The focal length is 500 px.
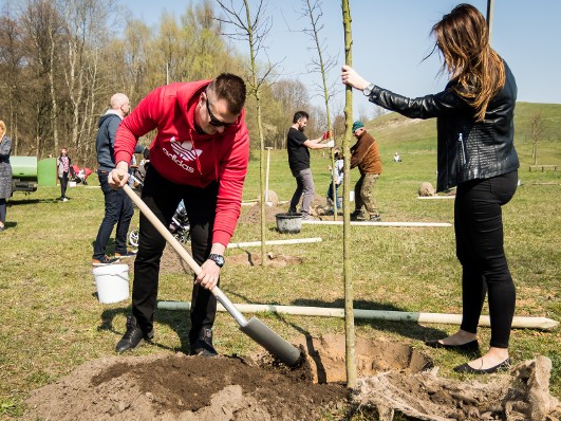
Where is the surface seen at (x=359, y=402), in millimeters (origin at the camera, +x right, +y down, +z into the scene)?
(443, 1071, 2803)

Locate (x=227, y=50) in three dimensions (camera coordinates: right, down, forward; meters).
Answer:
(-4.02, -12.19, 38.45)

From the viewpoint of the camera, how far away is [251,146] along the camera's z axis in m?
52.9

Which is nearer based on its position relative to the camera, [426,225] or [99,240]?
[99,240]

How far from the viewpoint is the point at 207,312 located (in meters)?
3.91

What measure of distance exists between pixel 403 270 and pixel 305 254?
1.64m

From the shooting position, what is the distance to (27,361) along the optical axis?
3.77 metres

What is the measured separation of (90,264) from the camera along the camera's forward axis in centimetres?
734

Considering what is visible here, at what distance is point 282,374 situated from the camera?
325 centimetres

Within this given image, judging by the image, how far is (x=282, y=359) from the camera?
3.36 metres

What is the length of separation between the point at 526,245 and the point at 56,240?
27.3ft

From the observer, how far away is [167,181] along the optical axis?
12.3ft

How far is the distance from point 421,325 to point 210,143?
250 cm

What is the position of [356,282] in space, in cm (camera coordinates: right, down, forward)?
(92, 87, 605)

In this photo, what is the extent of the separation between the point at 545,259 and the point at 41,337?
252 inches

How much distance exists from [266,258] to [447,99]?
4394mm

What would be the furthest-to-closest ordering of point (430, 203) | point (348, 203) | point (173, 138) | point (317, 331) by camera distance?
point (430, 203) > point (317, 331) > point (173, 138) > point (348, 203)

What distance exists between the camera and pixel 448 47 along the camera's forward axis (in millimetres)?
3195

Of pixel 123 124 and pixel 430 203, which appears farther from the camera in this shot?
pixel 430 203

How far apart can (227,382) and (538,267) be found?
524 centimetres

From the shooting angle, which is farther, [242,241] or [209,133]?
[242,241]

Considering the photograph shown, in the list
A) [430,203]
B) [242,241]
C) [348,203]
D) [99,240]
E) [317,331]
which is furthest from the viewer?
[430,203]

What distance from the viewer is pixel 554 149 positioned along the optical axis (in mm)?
54971
